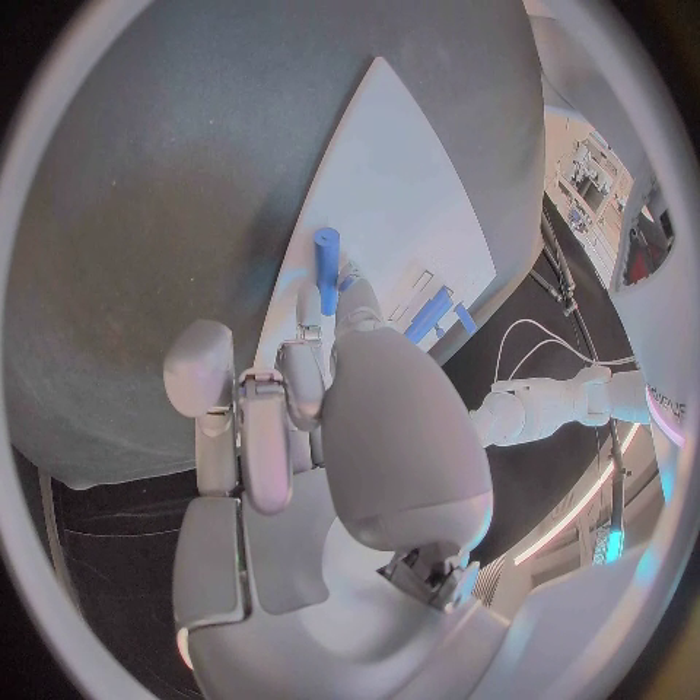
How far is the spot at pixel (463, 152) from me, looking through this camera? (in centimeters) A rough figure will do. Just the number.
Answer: 10
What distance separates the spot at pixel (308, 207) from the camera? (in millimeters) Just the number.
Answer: 92
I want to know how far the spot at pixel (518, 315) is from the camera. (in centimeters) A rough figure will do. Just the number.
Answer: 55
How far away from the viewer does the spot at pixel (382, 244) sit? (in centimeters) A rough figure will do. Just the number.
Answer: 13
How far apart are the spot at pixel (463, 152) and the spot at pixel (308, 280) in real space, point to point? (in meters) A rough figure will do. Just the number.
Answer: 0.14
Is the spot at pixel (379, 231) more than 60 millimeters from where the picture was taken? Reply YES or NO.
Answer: YES
